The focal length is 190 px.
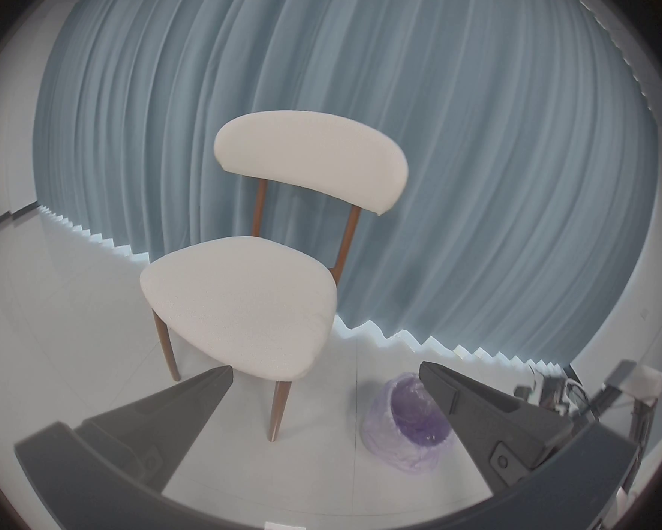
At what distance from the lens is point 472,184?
22.30 inches

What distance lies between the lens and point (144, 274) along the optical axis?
292 mm

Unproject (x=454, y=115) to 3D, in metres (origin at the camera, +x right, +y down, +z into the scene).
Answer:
(0.423, -0.508, 0.496)

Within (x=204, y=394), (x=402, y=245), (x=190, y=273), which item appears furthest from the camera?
(x=402, y=245)

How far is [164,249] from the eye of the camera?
794mm

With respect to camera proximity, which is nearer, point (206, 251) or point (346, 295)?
point (206, 251)

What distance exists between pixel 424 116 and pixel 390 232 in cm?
41.1

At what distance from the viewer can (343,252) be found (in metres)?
0.578

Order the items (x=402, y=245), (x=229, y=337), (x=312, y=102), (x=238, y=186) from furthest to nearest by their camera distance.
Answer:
(x=402, y=245) → (x=238, y=186) → (x=312, y=102) → (x=229, y=337)

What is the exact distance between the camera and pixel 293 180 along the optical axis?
0.494 m

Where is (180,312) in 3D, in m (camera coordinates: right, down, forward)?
(-0.246, 0.077, 0.262)

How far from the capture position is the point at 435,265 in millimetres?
712

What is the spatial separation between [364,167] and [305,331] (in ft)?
1.154

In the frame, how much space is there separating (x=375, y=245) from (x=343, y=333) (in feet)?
1.497

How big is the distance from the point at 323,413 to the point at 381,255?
0.605m

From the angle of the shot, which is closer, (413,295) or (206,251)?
(206,251)

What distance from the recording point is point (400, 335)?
3.296 ft

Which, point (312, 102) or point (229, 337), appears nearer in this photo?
point (229, 337)

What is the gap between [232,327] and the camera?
0.275 metres

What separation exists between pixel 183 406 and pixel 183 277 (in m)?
0.360

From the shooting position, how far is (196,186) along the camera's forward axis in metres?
0.628

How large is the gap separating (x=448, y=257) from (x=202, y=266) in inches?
35.03

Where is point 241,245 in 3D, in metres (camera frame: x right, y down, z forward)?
(-0.237, -0.052, 0.486)
